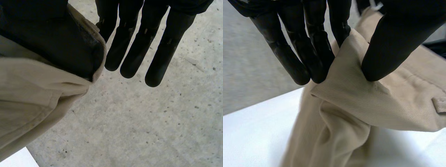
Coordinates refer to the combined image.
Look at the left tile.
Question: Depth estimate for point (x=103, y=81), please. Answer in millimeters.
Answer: 465 millimeters

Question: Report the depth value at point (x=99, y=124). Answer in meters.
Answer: 0.416 meters

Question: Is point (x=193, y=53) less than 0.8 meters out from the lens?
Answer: yes

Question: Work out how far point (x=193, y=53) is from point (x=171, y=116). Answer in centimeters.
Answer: 24.4 centimeters

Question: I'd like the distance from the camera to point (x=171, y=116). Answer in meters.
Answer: 0.408 meters

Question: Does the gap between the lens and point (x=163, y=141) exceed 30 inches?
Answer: no

